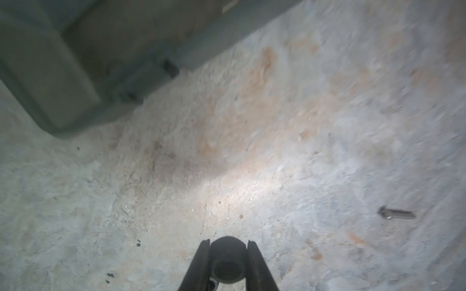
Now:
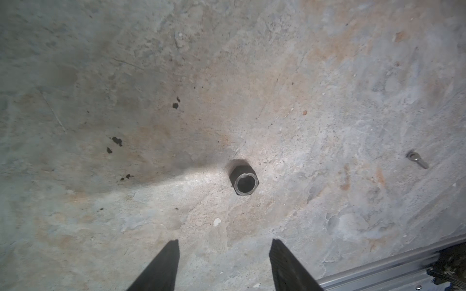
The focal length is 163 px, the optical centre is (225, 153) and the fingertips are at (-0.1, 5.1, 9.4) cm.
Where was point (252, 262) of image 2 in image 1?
out of view
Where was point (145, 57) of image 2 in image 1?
[109, 226]
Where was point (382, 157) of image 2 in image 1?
[348, 223]
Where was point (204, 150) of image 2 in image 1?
[170, 265]
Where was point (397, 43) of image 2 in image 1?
[305, 139]
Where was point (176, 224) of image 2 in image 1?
out of view
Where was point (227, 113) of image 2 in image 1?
[177, 237]
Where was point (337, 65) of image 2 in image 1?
[253, 176]
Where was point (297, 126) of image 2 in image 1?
[239, 227]
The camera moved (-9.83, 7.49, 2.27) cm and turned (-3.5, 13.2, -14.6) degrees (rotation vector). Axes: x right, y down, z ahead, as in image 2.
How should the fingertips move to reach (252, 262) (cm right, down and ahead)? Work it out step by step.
Match in image 1: out of view, so can't triangulate
Estimated depth ≈ 18.4 cm
Right of the camera ≈ 3.0 cm
Down from the camera ≈ 11.5 cm
Offset = (right, down, depth) − fingertips = (3.0, 11.5, 18.4) − (-0.1, 5.1, 9.4) = (3.1, 6.4, 9.0) cm
Would the fingertips close on that exact spot? no
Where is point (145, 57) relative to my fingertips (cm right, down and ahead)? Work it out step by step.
Match in image 1: (109, 226)
Lens distortion: small, but non-square pixels can throw off triangulation
Estimated depth ≈ 9.8 cm
Right of the camera ≈ -4.8 cm
Down from the camera ≈ -5.4 cm
Offset = (right, down, depth) − fingertips = (-4.8, -5.4, 9.8) − (-0.1, 5.1, 9.4) = (-4.7, -10.5, 0.4) cm
Would the fingertips close on that exact spot? no
